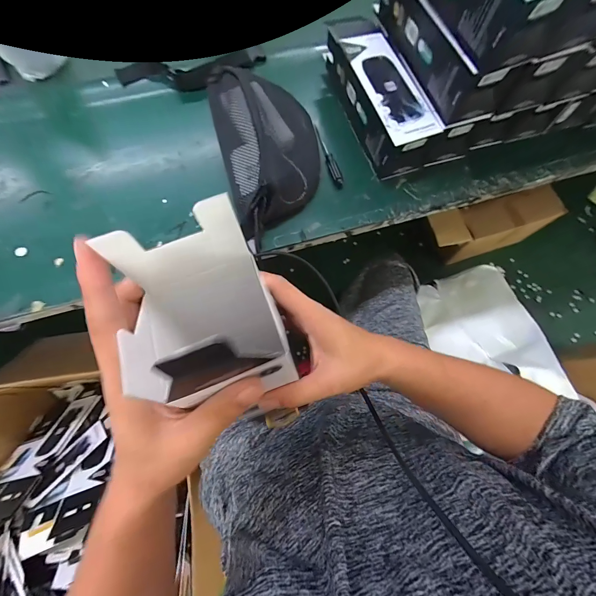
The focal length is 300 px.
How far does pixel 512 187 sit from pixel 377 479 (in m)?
0.486

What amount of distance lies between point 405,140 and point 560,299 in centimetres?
130.8

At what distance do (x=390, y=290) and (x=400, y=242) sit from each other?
2.562 ft

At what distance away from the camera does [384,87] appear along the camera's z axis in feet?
1.428

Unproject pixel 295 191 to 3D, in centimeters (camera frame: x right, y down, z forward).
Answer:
(-0.4, -16.3, 46.1)

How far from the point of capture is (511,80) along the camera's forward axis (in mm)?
386

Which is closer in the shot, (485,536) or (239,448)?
(485,536)

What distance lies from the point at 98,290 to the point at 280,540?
0.285 metres

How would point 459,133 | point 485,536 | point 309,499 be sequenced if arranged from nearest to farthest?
point 485,536, point 309,499, point 459,133

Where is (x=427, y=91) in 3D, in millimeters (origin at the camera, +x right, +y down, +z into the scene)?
(186, -296, 433)

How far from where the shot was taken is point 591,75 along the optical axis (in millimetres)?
418

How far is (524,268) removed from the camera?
1363 mm

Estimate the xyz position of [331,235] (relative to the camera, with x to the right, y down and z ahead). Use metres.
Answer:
(0.049, -0.093, 0.451)

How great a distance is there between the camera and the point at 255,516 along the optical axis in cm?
33.6

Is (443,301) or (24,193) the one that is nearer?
(24,193)

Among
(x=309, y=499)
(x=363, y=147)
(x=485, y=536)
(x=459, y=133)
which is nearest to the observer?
(x=485, y=536)

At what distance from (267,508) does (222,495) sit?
0.168 m

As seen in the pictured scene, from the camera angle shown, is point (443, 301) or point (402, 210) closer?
point (402, 210)

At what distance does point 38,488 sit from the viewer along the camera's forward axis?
0.585m

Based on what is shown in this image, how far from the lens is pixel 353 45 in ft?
1.508

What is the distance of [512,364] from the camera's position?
2.771ft

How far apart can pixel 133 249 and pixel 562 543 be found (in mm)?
318

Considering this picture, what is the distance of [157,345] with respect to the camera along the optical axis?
18.3 cm
